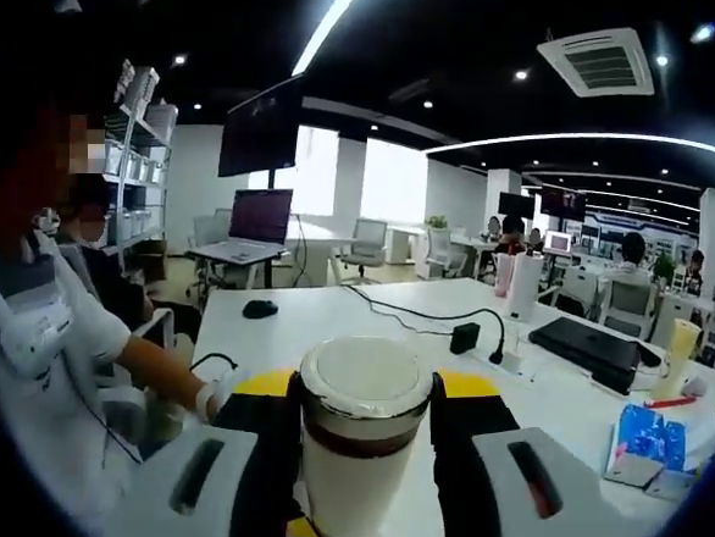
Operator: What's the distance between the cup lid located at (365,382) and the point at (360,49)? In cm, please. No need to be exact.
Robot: They're about 323 centimeters apart.
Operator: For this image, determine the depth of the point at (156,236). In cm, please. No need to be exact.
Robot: Roughly 263 centimeters from the viewpoint.
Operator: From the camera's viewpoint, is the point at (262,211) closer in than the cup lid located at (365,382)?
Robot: no
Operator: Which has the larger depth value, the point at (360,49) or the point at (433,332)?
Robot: the point at (360,49)
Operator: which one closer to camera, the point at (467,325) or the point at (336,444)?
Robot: The point at (336,444) is closer.
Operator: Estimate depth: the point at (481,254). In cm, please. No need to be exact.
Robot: Its depth is about 345 centimeters.
